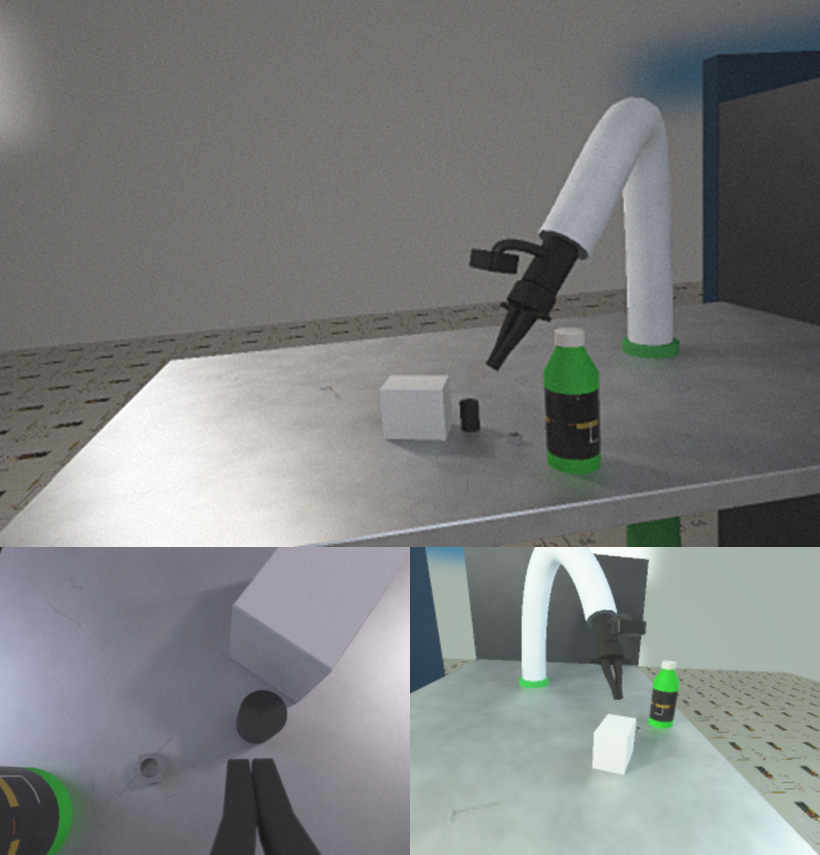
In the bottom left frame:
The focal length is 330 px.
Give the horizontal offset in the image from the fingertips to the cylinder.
Right by 10 mm.

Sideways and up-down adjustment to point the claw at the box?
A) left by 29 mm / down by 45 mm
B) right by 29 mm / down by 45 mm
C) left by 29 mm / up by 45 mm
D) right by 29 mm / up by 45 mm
D) right by 29 mm / up by 45 mm

